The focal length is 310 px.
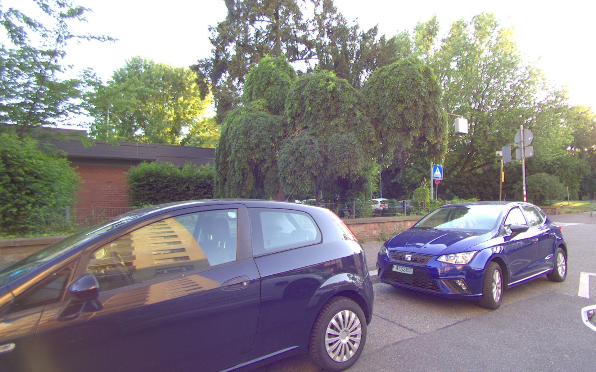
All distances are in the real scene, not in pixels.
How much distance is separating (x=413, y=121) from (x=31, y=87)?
32.8 ft

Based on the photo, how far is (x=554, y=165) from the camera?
31.1 m

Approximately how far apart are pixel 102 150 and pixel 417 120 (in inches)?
532

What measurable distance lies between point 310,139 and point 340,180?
10.0 ft

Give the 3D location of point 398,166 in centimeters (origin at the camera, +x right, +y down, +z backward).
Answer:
(1304, -288, -4077)

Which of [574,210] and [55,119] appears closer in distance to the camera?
[55,119]

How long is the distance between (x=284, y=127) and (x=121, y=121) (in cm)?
4990

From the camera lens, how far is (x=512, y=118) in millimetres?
27233

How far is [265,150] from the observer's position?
32.6ft

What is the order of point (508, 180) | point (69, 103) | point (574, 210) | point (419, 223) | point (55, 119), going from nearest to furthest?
point (419, 223) → point (55, 119) → point (69, 103) → point (574, 210) → point (508, 180)

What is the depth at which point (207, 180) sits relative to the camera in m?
14.3

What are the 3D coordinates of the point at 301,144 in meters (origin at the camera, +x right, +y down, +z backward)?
(0.03, -1.25, -9.04)

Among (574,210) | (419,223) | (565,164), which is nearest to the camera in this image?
(419,223)

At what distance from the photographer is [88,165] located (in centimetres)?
1446

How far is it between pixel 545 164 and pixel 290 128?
3376 cm

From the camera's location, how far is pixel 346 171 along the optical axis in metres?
9.33

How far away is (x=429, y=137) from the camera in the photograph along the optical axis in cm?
920

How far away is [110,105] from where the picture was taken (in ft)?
32.1

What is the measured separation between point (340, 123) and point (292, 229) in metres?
6.04

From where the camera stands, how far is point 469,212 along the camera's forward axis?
5933mm

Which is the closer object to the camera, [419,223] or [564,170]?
[419,223]

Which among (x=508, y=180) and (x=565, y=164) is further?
(x=565, y=164)

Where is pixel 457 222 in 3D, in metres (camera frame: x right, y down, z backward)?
(3.13, 0.66, -6.08)
